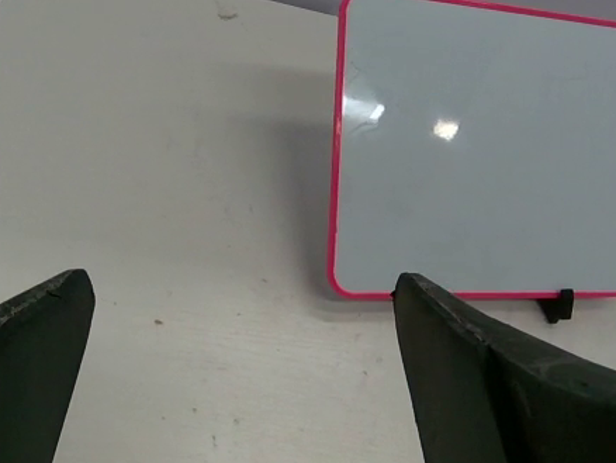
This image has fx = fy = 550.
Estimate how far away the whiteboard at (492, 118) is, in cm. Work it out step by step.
Real size ≈ 27.5 cm
Edges: (483, 296), (499, 6)
Apparent size = √((499 - 483)² + (296 - 6)²) = 290 px
Depth = focal length · real size / apparent size = 550 · 27.5 / 290 = 52.2 cm
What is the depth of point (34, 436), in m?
0.11
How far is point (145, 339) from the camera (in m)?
0.46
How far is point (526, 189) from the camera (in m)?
0.53
